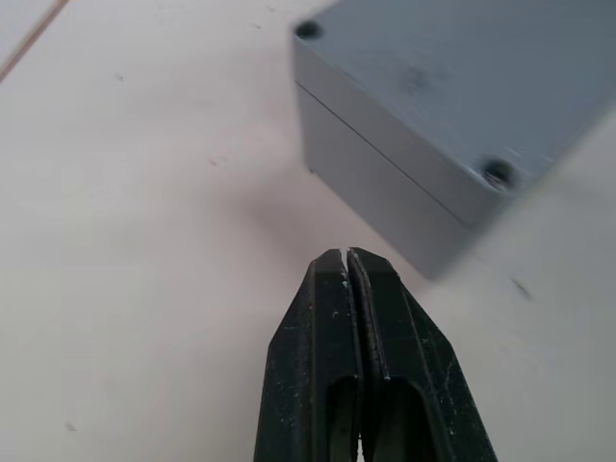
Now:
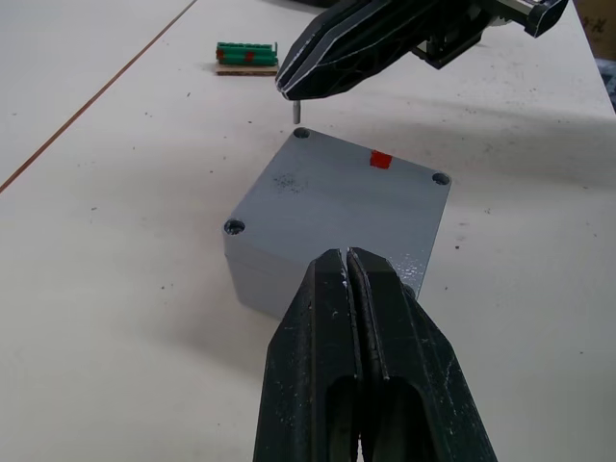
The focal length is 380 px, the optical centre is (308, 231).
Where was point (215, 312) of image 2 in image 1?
[278, 180]
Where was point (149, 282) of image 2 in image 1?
[197, 151]
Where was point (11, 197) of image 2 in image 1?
[29, 68]
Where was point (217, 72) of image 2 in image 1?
out of view
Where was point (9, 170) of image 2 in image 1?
[22, 38]
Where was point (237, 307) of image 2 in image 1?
[305, 173]
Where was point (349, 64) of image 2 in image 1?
moved
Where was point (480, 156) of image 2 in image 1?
out of view
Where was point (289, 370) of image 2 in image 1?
on the gripper
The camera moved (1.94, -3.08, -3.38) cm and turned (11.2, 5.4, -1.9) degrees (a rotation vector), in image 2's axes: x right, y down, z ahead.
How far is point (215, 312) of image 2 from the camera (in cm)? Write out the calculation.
In image 1: (278, 180)
Lens distortion: small
With the camera's turn undone = (278, 180) rotated by (-11.2, -5.4, 1.9) degrees = (242, 253)
Disparity in y = 253 - 312 = -59 px
Pixels from centre = 253 - 231 = 22 px
Depth = (focal length * move down - pixels from centre * move ahead) / disparity = (380 * (-3.08) - 22 * (-3.38)) / (-59) = (-1170.4 - (-74.36)) / (-59) = -1096.04 / (-59) = 18.6 cm
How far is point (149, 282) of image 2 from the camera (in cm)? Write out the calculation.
In image 1: (197, 151)
Lens distortion: small
With the camera's turn undone = (197, 151) rotated by (-11.2, -5.4, 1.9) degrees = (161, 221)
Disparity in y = 221 - 282 = -61 px
Pixels from centre = 221 - 231 = -10 px
Depth = (focal length * move down - pixels from centre * move ahead) / disparity = (380 * (-3.08) - (-10) * (-3.38)) / (-61) = (-1170.4 - 33.8) / (-61) = -1204.2 / (-61) = 19.7 cm
